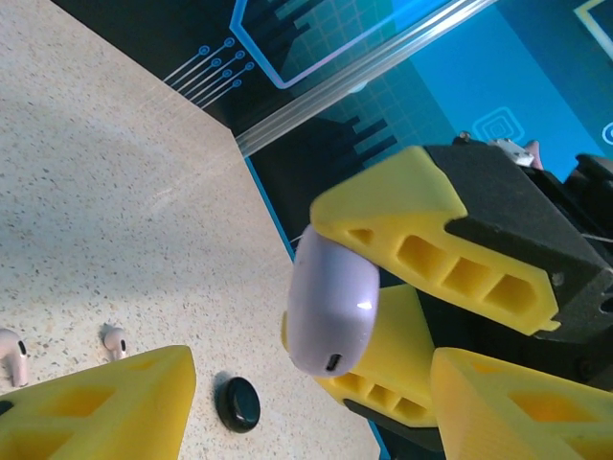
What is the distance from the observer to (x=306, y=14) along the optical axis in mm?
619

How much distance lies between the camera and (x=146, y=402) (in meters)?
0.07

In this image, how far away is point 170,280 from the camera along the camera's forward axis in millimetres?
365

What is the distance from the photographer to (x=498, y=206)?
0.09m

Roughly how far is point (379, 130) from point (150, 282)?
602 millimetres

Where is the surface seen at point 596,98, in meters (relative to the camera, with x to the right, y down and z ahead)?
(0.530, -0.240, 0.675)

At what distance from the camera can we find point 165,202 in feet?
1.41

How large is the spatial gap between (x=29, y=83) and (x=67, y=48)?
109 millimetres

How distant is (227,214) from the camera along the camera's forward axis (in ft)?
1.88

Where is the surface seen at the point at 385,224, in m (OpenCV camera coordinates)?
(0.019, -0.001, 0.091)

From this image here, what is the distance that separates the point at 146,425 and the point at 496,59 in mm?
864

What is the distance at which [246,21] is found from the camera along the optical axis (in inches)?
22.68

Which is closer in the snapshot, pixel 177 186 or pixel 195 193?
pixel 177 186

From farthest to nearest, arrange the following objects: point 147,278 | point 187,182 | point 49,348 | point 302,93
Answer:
point 302,93 > point 187,182 > point 147,278 > point 49,348

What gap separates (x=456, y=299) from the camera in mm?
95

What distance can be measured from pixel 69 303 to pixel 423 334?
0.762ft

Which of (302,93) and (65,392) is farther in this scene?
(302,93)

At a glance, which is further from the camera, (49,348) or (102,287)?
(102,287)

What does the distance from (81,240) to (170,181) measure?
18.6 centimetres

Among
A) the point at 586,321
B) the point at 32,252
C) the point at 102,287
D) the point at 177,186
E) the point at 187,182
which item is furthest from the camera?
the point at 187,182

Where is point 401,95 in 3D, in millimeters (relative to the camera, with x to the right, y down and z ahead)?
(202, -283, 785)

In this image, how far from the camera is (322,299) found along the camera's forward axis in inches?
3.65

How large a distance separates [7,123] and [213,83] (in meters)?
0.43
